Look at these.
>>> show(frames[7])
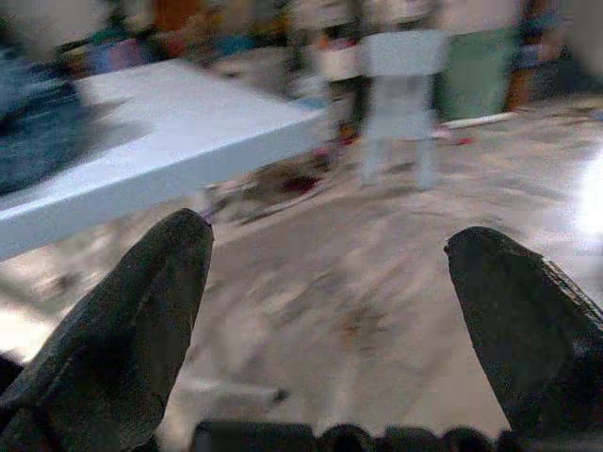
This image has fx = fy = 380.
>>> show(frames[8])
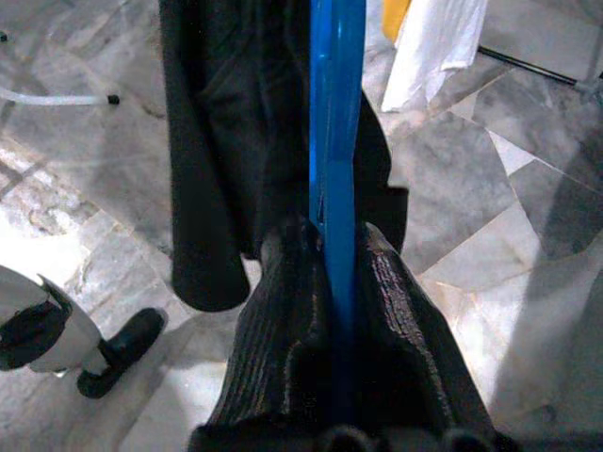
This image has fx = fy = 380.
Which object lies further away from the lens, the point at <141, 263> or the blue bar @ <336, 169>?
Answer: point at <141, 263>
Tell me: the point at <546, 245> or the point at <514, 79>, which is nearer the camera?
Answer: point at <546, 245>
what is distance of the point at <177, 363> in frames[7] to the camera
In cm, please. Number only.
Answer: 8.0
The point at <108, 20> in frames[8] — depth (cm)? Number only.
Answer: 115.8
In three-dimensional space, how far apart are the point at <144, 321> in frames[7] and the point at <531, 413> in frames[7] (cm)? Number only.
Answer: 7.1
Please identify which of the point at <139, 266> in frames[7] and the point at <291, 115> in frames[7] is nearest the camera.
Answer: point at <139, 266> in frames[7]
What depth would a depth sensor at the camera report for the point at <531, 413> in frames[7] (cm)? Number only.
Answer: 7.0
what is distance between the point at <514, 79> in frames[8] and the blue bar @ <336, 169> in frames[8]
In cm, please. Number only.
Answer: 119.4
